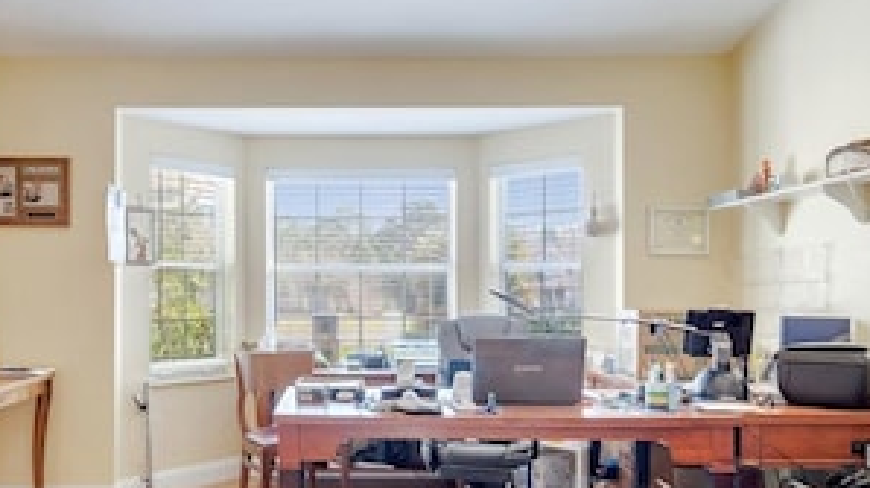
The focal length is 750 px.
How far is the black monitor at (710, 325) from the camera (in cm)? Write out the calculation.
Edges: (683, 335), (754, 335)
True span ~ 31.1 cm
Apparent span = 754 - 683 = 71 px
Distance = focal length * true span / apparent span = 750 * 31.1 / 71 = 328.5 cm
